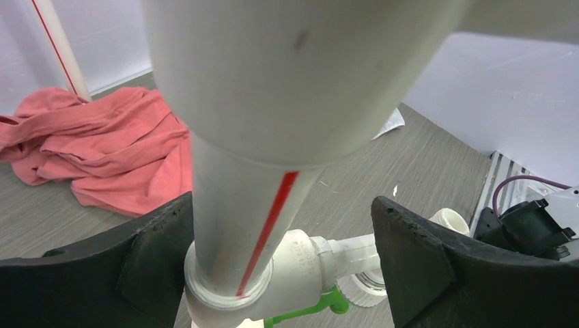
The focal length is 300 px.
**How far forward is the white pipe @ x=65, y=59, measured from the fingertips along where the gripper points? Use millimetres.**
283mm

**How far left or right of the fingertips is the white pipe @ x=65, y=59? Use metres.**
0.303m to the left

